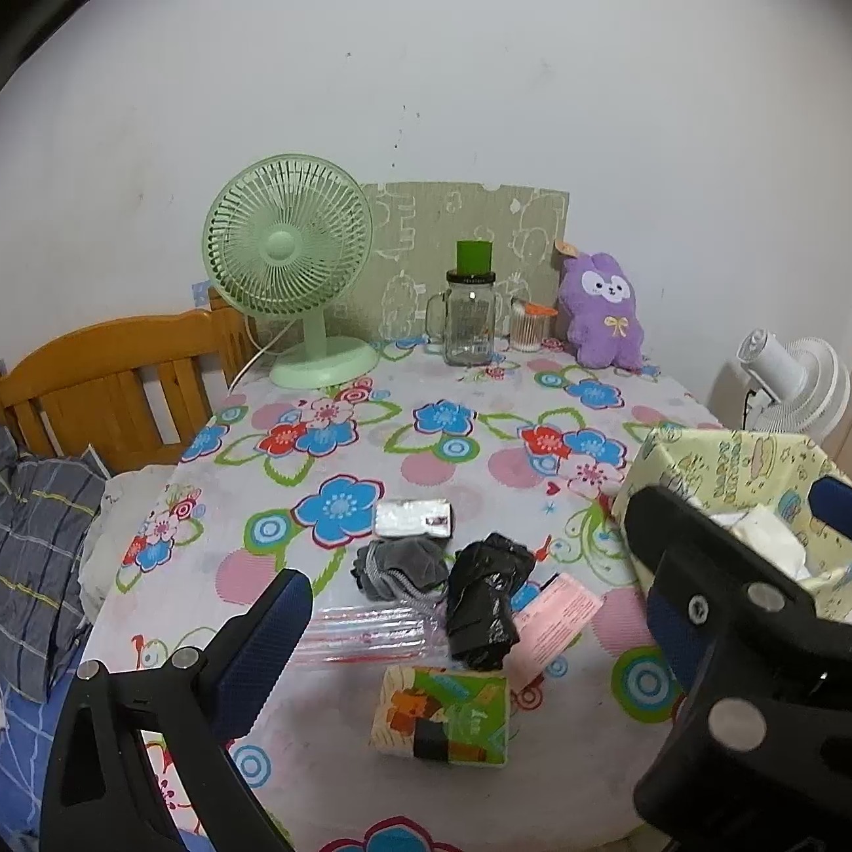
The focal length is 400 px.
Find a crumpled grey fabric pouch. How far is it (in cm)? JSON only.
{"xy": [401, 571], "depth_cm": 24.4}
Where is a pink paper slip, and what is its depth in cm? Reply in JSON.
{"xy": [558, 617], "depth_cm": 24.9}
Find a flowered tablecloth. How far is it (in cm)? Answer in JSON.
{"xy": [473, 453], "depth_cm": 41.5}
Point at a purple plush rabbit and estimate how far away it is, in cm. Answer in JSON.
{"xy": [604, 315], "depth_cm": 59.5}
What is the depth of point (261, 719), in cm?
18.1
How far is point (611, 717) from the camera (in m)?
0.20
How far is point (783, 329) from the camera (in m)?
0.79
